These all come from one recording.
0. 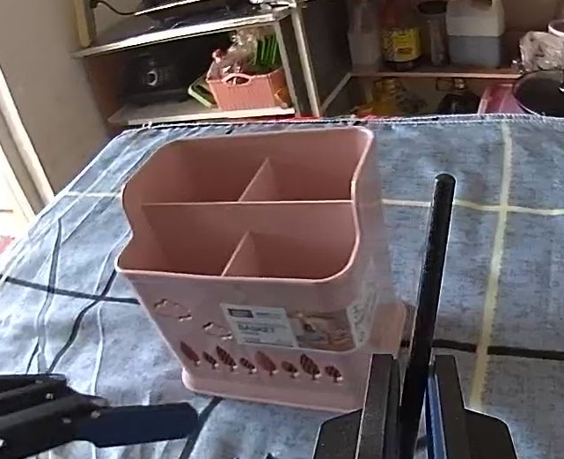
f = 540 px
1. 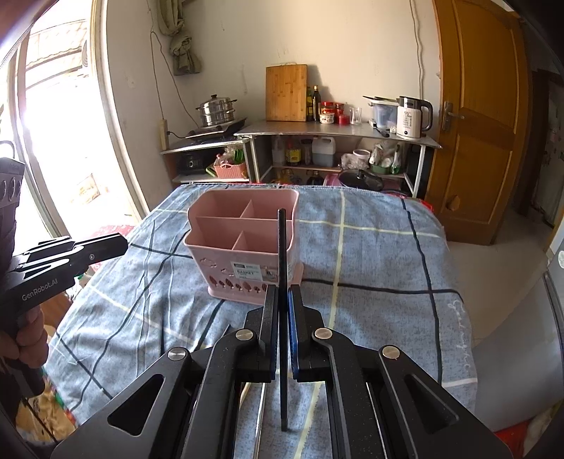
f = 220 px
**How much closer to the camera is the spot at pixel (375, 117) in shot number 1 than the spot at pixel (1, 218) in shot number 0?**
109.8 centimeters

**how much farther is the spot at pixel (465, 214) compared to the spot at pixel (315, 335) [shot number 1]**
105.6 centimeters

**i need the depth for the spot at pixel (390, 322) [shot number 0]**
34.1 centimeters

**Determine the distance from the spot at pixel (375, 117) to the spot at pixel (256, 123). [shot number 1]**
83.2 centimeters

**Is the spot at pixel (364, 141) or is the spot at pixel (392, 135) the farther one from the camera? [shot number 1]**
the spot at pixel (364, 141)

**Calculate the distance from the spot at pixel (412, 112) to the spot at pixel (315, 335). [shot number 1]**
121.2 centimeters

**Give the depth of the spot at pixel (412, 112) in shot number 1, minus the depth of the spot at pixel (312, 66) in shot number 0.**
-53.9 centimeters

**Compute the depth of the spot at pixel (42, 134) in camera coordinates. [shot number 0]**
151.7 centimeters

